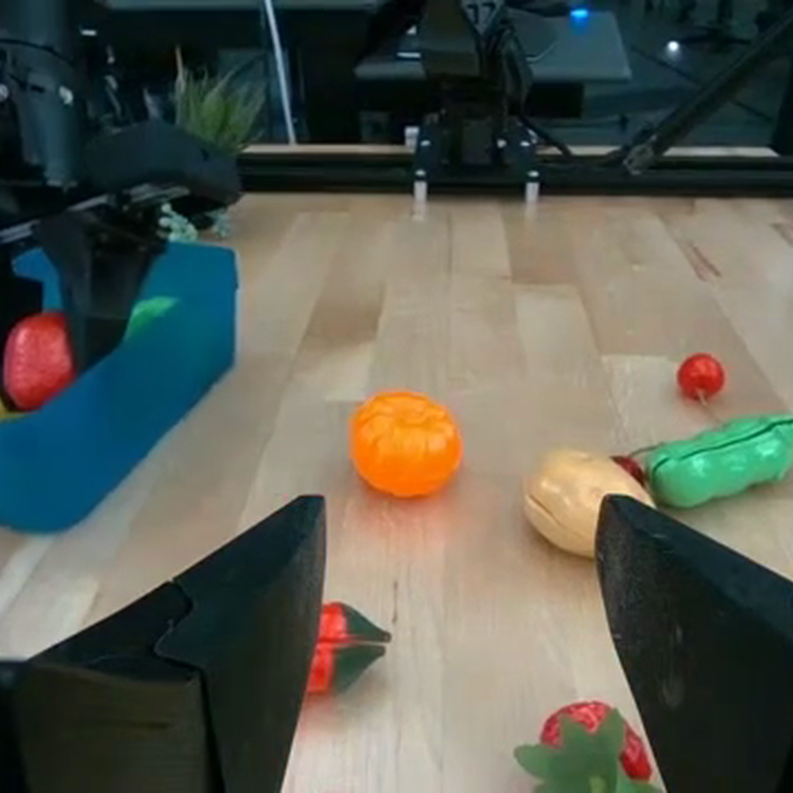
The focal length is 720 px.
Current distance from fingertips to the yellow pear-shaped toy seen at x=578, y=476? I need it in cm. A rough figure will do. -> approx. 19 centimetres
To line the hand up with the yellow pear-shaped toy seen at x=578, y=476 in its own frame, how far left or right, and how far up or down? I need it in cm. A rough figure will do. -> right 6 centimetres / down 7 centimetres
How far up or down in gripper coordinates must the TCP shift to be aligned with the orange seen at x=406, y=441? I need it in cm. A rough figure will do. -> down 7 centimetres
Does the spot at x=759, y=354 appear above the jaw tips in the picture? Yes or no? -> yes
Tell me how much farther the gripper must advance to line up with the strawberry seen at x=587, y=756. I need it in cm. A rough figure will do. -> approx. 6 centimetres
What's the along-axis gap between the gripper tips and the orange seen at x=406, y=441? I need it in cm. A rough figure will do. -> approx. 19 centimetres
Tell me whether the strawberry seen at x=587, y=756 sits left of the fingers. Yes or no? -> no
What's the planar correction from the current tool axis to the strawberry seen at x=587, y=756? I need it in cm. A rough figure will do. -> right 4 centimetres / down 11 centimetres
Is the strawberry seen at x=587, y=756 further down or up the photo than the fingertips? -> down
